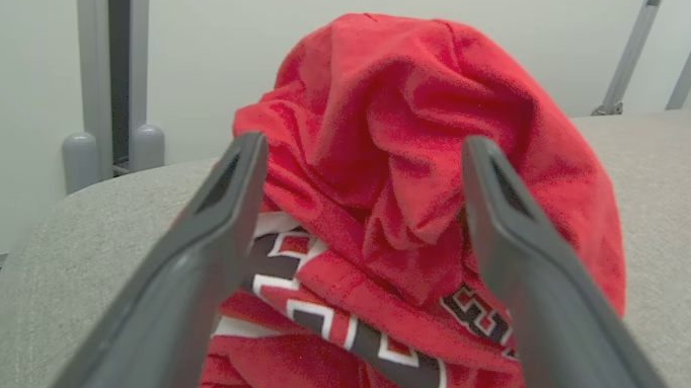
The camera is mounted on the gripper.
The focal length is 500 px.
Q: Given 25 cm, is the clothing at (381,97) nearer the camera than that?
A: Yes.
Q: Work out which of the spot at pixel (274,240) and the spot at pixel (612,39) is closer to the camera.
A: The spot at pixel (274,240), it seems.
Q: How far away does the spot at pixel (390,292) sit from the point where this was shot? In cm, please.
A: Maybe 17.2 cm.
Q: depth from camera for the spot at pixel (140,165)
In cm, please.
A: The camera is 67.3 cm from the spot at pixel (140,165).
Q: the depth at the spot at pixel (273,60)? In cm, please.
A: About 68.7 cm from the camera.
Q: What's the camera depth reading for the spot at pixel (603,73)? In cm, please.
A: That's 113.4 cm.
Q: Tell me the distance from the camera to the spot at pixel (591,24). In cm, please.
A: Around 100.7 cm.
